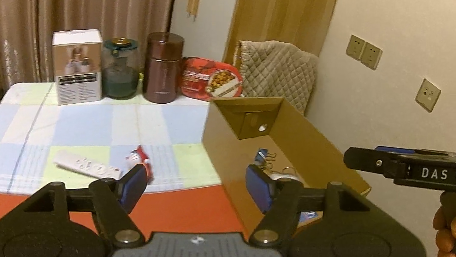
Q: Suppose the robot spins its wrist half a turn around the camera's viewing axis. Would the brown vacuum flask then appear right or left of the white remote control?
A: Left.
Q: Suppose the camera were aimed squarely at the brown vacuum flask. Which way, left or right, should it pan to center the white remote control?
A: Left.
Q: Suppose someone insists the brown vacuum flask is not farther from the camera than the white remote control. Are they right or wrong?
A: Wrong.
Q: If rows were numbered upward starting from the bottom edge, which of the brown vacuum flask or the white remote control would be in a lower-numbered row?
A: The white remote control.
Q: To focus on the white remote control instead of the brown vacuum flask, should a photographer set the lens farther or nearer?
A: Nearer.
